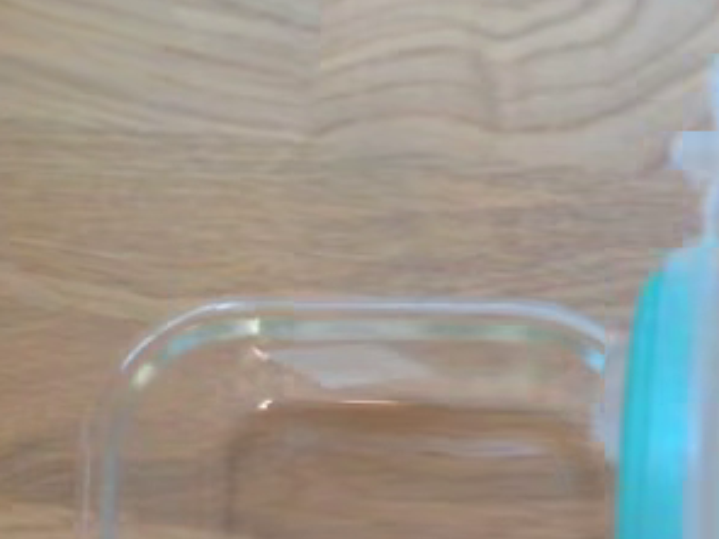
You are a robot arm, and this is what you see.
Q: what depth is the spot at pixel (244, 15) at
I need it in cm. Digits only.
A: 38.1
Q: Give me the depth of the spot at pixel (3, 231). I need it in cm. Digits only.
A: 38.3
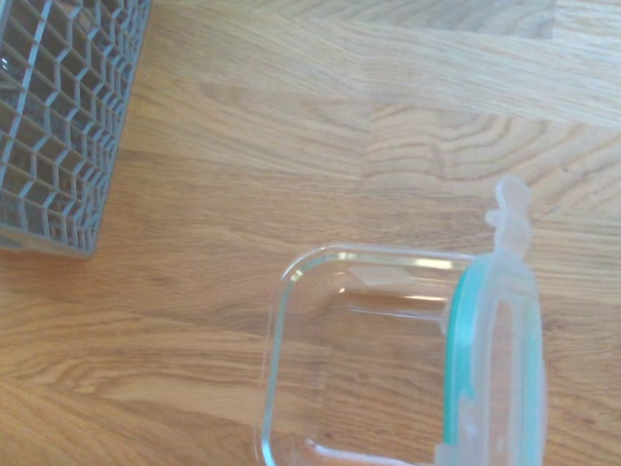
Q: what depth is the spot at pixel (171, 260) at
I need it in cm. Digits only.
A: 35.5
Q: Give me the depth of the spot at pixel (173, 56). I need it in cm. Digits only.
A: 38.2
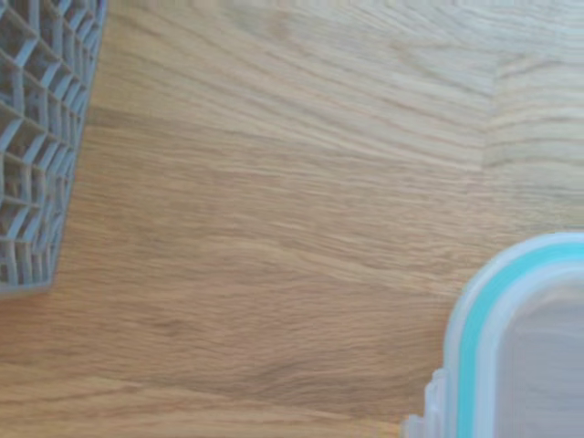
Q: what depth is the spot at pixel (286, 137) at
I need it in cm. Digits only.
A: 21.5
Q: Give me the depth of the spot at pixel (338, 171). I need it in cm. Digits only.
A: 21.5
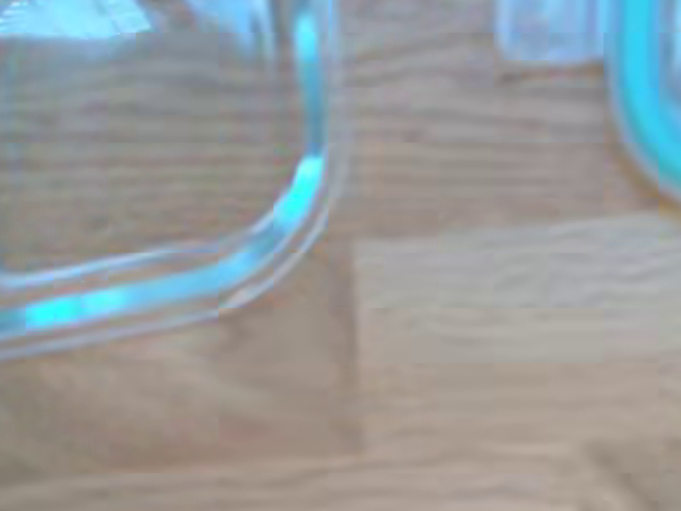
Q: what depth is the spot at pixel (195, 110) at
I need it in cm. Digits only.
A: 26.6
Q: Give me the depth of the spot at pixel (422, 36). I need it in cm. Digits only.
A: 26.0
